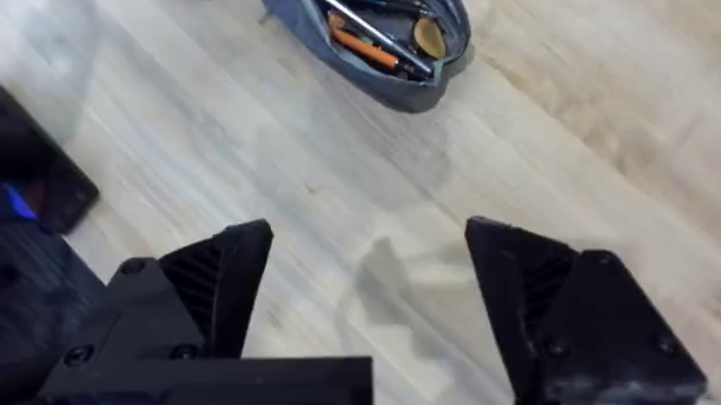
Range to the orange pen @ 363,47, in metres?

It's about 0.400 m away.

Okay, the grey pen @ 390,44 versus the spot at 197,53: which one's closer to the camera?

Looks like the grey pen @ 390,44.

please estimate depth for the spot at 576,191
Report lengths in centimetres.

Maybe 39.9 cm.

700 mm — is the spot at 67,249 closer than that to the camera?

nope

